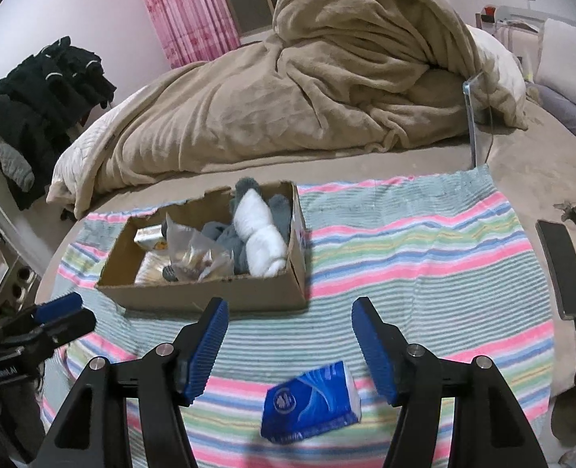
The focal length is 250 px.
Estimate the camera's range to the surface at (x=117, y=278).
Roughly 27.7cm.
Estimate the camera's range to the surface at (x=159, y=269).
Roughly 27.0cm.
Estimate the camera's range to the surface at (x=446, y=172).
Roughly 36.8cm.
